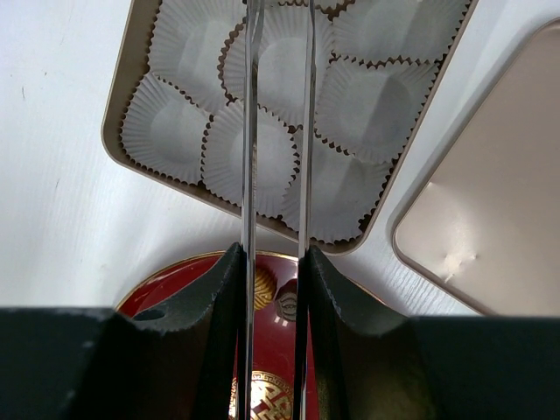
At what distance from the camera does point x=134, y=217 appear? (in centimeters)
29.2 cm
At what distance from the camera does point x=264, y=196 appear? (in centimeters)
24.2 cm
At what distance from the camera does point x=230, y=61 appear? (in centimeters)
22.8 cm
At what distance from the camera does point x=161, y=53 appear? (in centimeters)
23.4 cm
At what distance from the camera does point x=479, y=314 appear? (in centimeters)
25.2 cm
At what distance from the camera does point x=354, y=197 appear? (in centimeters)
25.0 cm
